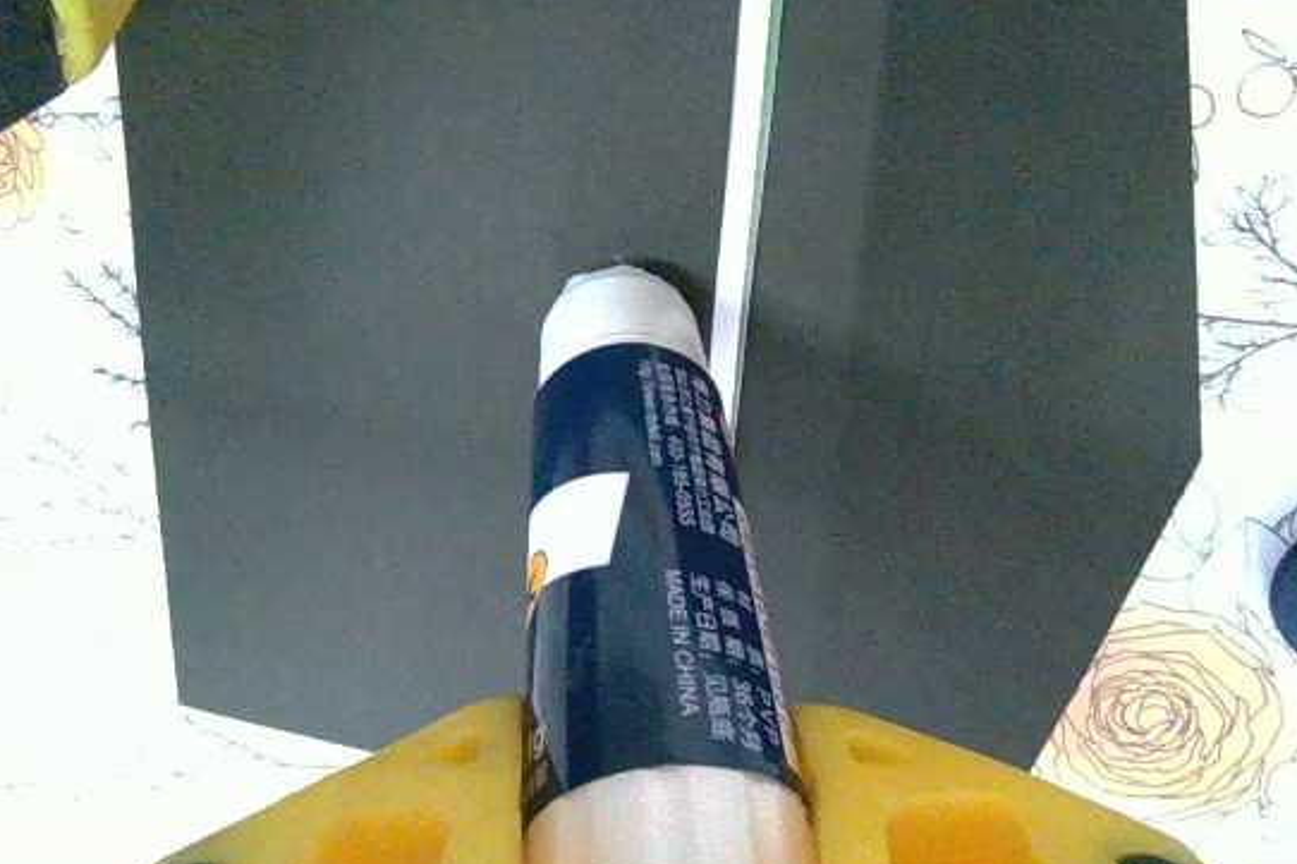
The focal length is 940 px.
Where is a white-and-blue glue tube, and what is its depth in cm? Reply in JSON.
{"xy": [661, 788], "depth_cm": 7.0}
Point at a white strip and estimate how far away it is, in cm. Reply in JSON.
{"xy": [740, 171], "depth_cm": 13.5}
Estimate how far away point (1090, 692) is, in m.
0.146
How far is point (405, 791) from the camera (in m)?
0.073
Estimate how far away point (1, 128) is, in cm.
12.6
